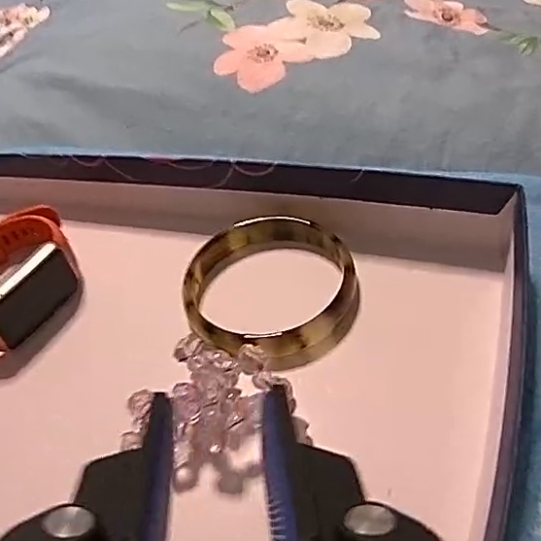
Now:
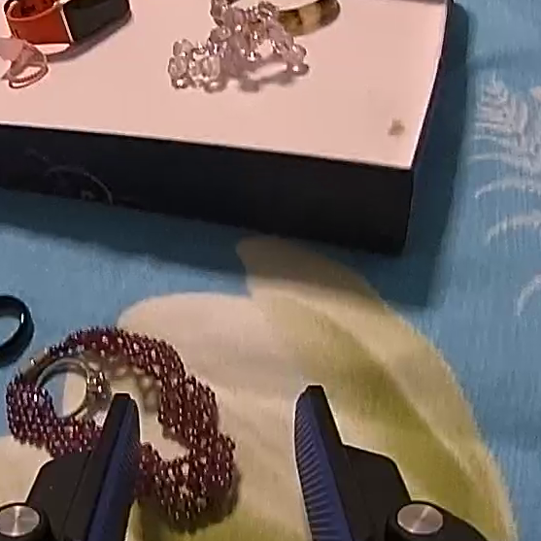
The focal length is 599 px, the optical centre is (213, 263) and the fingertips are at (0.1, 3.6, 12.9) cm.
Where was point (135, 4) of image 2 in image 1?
[87, 277]
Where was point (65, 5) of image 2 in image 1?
out of view
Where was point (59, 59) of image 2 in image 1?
out of view
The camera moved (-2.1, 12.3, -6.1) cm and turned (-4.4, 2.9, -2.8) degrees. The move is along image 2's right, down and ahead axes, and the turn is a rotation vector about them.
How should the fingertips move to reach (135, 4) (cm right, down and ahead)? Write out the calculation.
In image 1: (87, 277)
Lens distortion: too large to triangulate
Depth ≈ 30.6 cm
Right of the camera ≈ -4.3 cm
Down from the camera ≈ -14.3 cm
From the fingertips = (right, down, depth) − fingertips = (-4.3, -14.3, 30.6) − (0.1, 3.6, 12.9) = (-4.4, -17.9, 17.7) cm
Would the fingertips close on that exact spot? no
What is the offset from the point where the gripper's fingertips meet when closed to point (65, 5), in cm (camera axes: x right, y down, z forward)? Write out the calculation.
In image 1: out of view, so can't triangulate
Depth ≈ 26.6 cm
Right of the camera ≈ -7.2 cm
Down from the camera ≈ -12.6 cm
From the fingertips = (right, down, depth) − fingertips = (-7.2, -12.6, 26.6) − (0.1, 3.6, 12.9) = (-7.3, -16.2, 13.7) cm
Would the fingertips close on that exact spot? no
